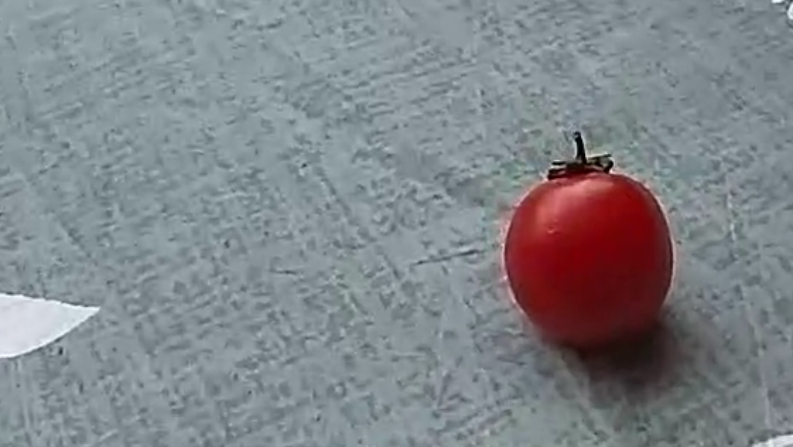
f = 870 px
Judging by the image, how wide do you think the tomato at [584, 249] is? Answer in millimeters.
30
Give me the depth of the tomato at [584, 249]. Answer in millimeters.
137
